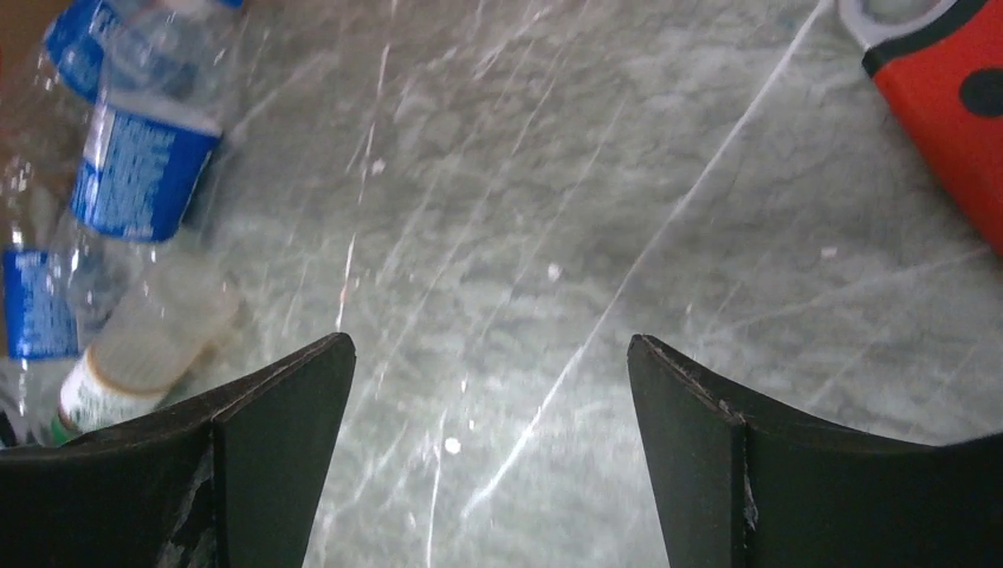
From this vantage point, how far off is the bottle at <175, 310>? Measure in mm.
Estimated at 283 millimeters.
How broad is the bottle at <175, 310>? Measure in mm.
Looks like 53 millimeters.
